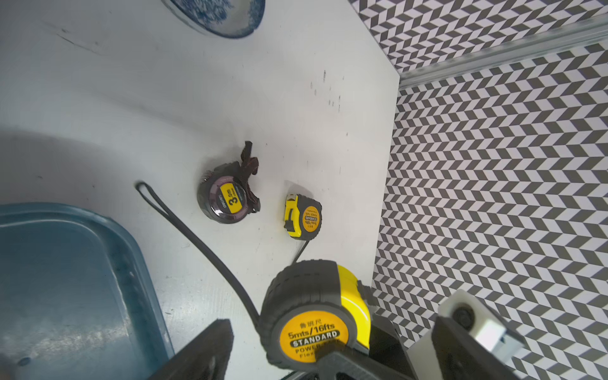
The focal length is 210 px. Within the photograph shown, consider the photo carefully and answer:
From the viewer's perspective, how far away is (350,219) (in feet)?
1.899

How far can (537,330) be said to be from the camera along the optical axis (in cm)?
49.1

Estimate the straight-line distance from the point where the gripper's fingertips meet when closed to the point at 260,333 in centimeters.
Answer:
6.0

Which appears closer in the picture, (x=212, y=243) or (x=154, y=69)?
(x=154, y=69)

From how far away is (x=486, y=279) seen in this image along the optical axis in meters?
0.557

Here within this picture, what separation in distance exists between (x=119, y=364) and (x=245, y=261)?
0.538 ft

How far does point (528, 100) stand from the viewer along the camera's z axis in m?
0.510

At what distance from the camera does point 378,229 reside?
29.29 inches

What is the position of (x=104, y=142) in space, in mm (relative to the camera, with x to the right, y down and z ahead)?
(-204, -52, 204)

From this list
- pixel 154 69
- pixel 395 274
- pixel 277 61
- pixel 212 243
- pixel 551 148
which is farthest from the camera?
pixel 395 274

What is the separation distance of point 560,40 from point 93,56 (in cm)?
82.3

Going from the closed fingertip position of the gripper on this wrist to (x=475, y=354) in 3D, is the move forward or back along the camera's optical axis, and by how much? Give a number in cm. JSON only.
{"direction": "back", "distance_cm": 2.8}

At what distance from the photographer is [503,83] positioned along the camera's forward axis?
539 millimetres

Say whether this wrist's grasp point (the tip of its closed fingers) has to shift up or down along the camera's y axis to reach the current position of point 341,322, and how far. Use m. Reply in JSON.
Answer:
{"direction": "down", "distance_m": 0.023}

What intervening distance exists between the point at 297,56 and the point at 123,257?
0.374 meters

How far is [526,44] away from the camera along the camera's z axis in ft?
1.663

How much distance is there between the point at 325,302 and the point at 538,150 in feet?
2.145

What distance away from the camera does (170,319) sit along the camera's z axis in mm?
261

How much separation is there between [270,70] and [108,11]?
0.188 meters

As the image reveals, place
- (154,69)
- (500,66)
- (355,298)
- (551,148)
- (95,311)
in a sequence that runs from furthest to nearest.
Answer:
(500,66), (551,148), (154,69), (95,311), (355,298)

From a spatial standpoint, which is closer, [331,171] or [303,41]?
[303,41]

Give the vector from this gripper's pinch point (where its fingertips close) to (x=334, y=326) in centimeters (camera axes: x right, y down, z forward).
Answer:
(1.1, 2.5, 4.1)

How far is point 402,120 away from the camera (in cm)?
69.8

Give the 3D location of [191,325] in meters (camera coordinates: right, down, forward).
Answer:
(-0.167, 0.157, 0.282)

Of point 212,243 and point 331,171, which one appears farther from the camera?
point 331,171

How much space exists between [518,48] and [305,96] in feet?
1.795

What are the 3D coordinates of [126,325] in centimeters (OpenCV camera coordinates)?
(-20.3, 12.5, 22.6)
